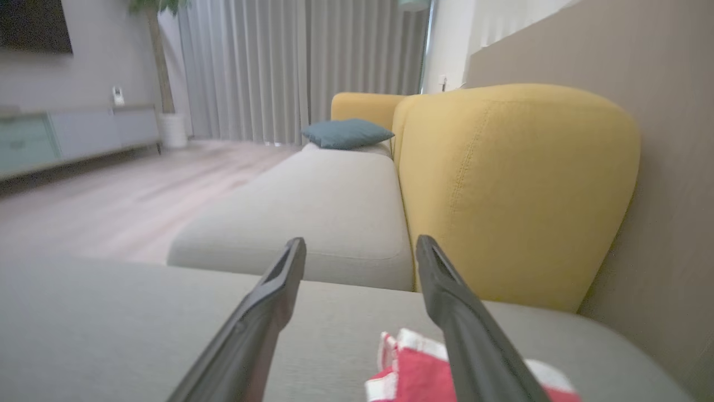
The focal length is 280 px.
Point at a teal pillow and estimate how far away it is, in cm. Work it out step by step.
Position in the image: (338, 134)
Edges: (307, 137), (389, 131)
Size in pixels = √((389 - 307)² + (137 - 131)²) = 82 px
Real size ≈ 50.6 cm
Distance = focal length × real size / size in pixels = 280 × 50.6 / 82 = 172.8 cm
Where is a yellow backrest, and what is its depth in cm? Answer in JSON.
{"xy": [519, 161], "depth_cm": 41.1}
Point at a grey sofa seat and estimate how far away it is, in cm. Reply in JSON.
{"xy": [323, 199], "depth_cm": 78.4}
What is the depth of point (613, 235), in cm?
45.0
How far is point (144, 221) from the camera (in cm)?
139.4
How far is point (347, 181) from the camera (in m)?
0.966
